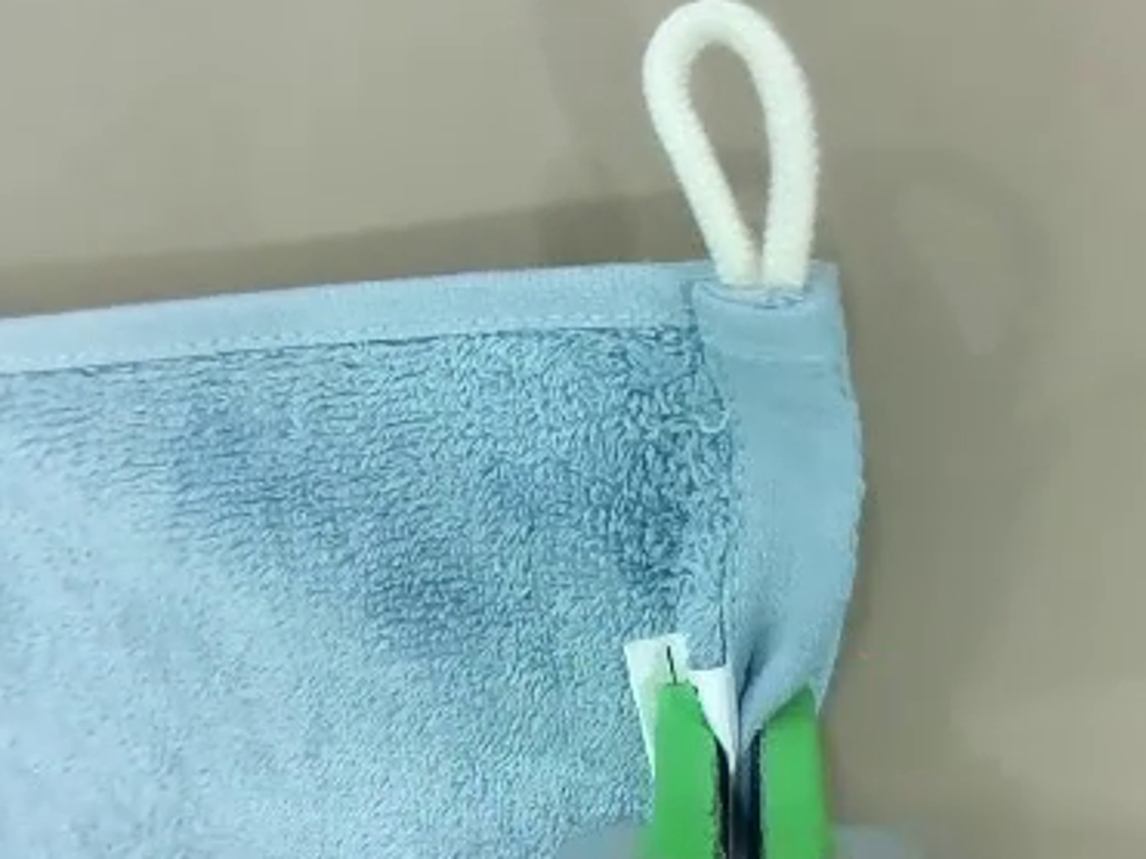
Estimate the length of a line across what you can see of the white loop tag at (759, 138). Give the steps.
True size: about 1.7 cm
Edge pixels: (678, 174), (811, 116)
Size in the image = sqrt((811 - 678)^2 + (174 - 116)^2) = 145 px
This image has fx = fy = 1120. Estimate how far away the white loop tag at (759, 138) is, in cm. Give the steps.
Distance = focal length * true size / size in the image = 1120 * 1.7 / 145 = 13.1 cm
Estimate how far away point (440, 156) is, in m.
0.142
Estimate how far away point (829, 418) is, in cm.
13.0
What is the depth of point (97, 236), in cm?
14.5
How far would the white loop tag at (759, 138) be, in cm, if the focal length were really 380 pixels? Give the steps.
Distance = focal length * true size / size in the image = 380 * 1.7 / 145 = 4.5 cm
